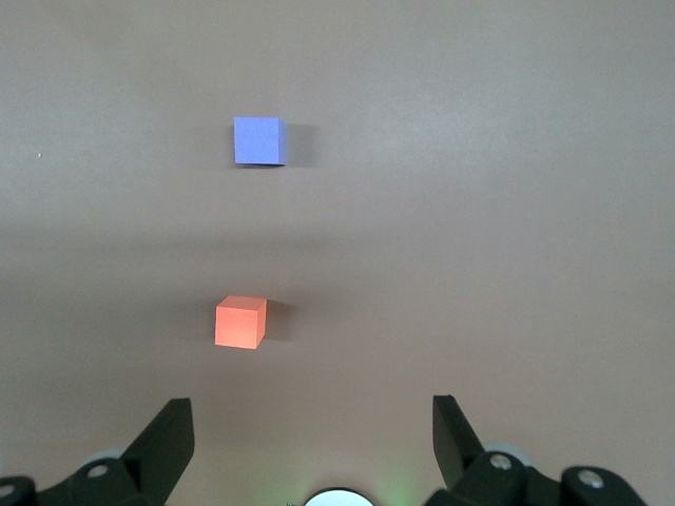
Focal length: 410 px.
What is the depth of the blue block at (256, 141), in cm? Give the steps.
Actual size ≈ 6.8 cm
Opposite edges: (234, 141), (285, 141)
Size in pixels = 285 - 234 = 51 px
Depth = focal length · actual size / size in pixels = 410 · 6.8 / 51 = 54.7 cm
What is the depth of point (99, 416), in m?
0.70
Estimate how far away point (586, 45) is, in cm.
55.8
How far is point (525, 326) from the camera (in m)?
0.64
